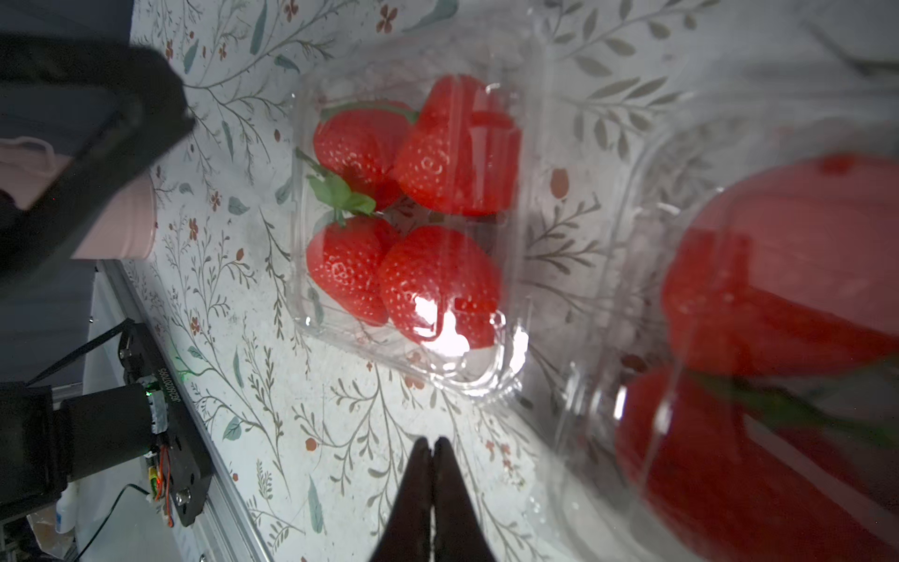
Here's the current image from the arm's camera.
(1) Do the fingers need to come up or go down in the wrist cam's view to aim at the glossy red strawberry near (344, 252)?
Solution: up
(2) In the approach direction, what's the distance between the fingertips and the glossy red strawberry near (344, 252)?
Solution: 4.1 cm
(3) The glossy red strawberry near (344, 252), relative to the gripper: left side or right side?
Solution: left
